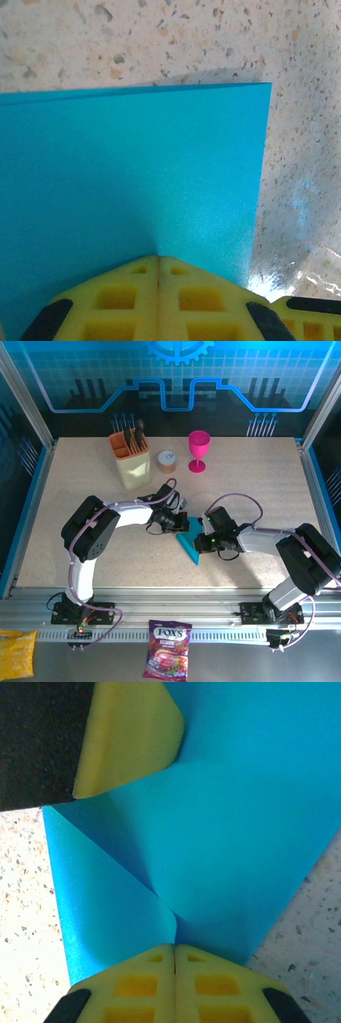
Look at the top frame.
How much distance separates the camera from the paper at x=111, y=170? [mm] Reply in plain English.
From where the picture was taken, the paper at x=111, y=170 is about 73 millimeters away.
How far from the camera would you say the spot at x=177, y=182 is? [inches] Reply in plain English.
The distance from the camera to the spot at x=177, y=182 is 3.5 inches.
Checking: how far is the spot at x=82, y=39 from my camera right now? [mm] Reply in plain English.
The estimated depth of the spot at x=82, y=39 from the camera is 61 millimeters.
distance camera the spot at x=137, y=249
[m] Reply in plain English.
The spot at x=137, y=249 lies at roughly 0.086 meters from the camera.
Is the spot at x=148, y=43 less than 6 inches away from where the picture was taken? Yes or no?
Yes
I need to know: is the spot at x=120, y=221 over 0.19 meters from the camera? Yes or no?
No
